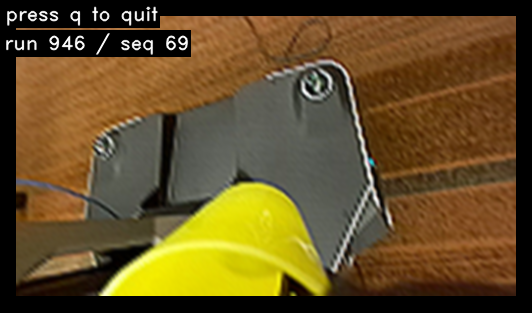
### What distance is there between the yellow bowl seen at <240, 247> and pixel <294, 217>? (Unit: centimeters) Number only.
6.5

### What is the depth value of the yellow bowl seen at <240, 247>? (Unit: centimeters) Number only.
9.3

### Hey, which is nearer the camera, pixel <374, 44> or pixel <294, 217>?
pixel <294, 217>

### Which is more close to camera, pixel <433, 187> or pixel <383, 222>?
pixel <383, 222>

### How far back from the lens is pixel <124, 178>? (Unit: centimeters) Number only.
63.1

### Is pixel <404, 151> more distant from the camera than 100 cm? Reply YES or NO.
NO.

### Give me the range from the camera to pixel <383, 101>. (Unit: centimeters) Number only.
59.0

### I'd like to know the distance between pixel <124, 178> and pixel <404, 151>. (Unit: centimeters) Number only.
62.7

